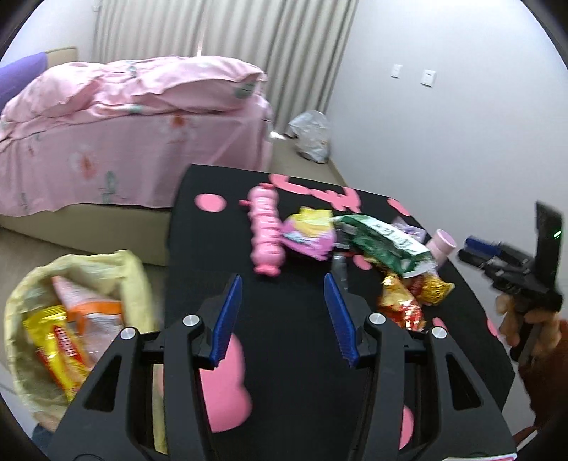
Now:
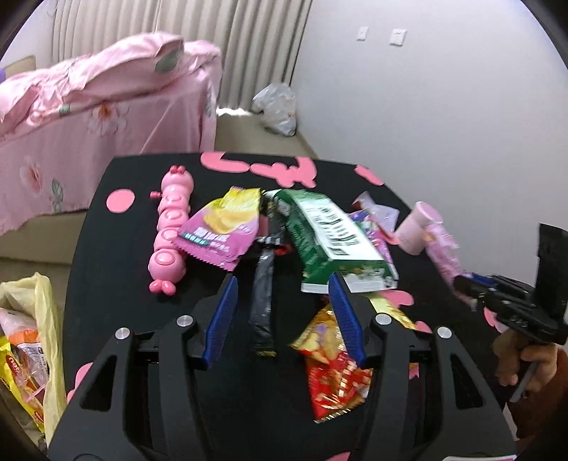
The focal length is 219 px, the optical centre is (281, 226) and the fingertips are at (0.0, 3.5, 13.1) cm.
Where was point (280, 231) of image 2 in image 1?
[345, 241]
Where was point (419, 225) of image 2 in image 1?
[439, 246]
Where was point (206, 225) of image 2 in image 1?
[297, 229]
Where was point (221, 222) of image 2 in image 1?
[307, 230]
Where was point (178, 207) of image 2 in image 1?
[272, 215]
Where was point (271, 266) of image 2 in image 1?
[344, 262]
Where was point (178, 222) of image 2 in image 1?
[275, 225]
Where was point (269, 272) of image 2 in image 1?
[343, 266]
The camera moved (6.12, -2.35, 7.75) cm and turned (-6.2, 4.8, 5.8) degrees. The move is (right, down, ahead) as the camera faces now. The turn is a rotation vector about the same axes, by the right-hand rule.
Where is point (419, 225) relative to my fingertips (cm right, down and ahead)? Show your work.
Match in image 1: (439, 246)
Lens distortion: too large to triangulate
Depth by eye ≈ 26.0 cm
Right of the camera ≈ 19.2 cm
Down from the camera ≈ -0.2 cm
From the fingertips = (right, down, depth) − fingertips = (19.2, -0.2, 26.0) − (0.0, 3.5, 13.1) = (19.2, -3.7, 12.9) cm
Is that point where the fingertips would close? no
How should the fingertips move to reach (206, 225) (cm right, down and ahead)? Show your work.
Match in image 1: (297, 229)
Lens distortion: small
Corrected for the turn = (297, 229) rotated by (6.2, -4.8, -5.8) degrees = (278, 205)
Disparity in x = 278 − 206 = 72 px
Pixels from centre = 278 − 281 = -3 px
Depth = (focal length × move right − pixels from centre × move ahead) ÷ disparity = (219 × 6.12 − (-3) × 7.75) ÷ 72 = (1340.28 − (-23.25)) ÷ 72 = 1363.53 ÷ 72 = 18.9 cm
Right of the camera ≈ -6.7 cm
Down from the camera ≈ -0.1 cm
From the fingertips = (right, down, depth) − fingertips = (-6.7, -0.1, 18.9) − (0.0, 3.5, 13.1) = (-6.7, -3.6, 5.8) cm
Is that point where the fingertips would close? no
